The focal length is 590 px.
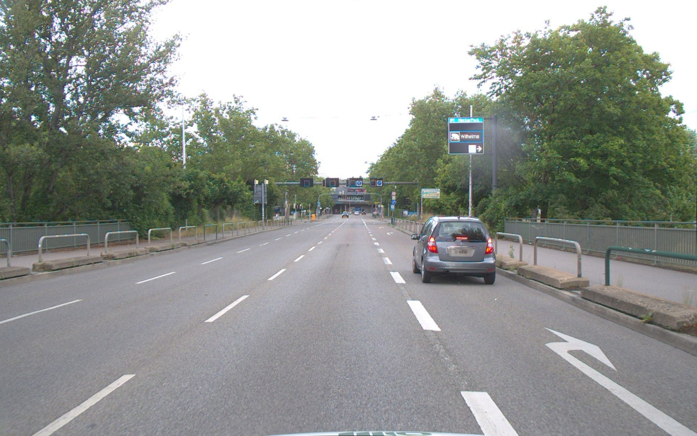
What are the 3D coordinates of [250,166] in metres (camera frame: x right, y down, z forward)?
(-12.03, -5.32, 68.08)

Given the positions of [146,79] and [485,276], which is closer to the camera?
[485,276]

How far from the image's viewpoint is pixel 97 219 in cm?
3358

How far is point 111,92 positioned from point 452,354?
101 ft

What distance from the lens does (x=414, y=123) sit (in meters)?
78.9

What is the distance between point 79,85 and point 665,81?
3476 cm

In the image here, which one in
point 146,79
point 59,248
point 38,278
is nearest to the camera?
point 38,278

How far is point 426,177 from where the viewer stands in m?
78.1

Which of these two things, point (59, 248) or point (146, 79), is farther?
point (146, 79)

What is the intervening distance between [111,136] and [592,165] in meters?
26.3

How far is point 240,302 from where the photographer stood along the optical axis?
10.5 meters

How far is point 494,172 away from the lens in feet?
132

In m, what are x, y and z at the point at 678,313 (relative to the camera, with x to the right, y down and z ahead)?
(4.32, 1.26, 7.81)

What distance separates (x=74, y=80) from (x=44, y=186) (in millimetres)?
5602

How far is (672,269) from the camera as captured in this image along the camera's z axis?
1560 cm

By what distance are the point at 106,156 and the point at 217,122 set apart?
41.6 meters

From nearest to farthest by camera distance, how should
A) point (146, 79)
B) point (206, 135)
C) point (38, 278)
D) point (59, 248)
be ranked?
point (38, 278), point (59, 248), point (146, 79), point (206, 135)

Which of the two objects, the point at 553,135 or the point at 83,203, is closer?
the point at 83,203

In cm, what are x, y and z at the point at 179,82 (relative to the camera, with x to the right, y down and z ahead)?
(-932, -672, 3132)

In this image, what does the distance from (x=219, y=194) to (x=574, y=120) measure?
27.5 m

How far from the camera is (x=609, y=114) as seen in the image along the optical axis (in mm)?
32378

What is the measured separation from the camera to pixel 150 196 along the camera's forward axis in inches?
1322

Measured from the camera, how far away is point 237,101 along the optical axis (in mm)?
68835
